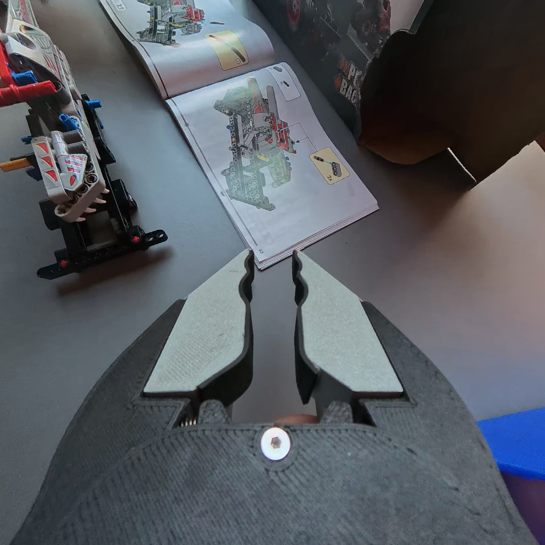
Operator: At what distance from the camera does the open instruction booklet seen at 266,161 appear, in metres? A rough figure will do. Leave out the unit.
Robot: 0.23
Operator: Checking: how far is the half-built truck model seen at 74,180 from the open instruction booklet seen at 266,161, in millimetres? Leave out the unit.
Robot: 150
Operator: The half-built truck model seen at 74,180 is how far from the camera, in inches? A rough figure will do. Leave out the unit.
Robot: 5
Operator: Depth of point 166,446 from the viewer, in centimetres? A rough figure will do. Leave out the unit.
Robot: 5
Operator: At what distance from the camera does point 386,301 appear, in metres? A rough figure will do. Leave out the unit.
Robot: 0.20
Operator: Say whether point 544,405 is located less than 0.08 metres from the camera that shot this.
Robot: no
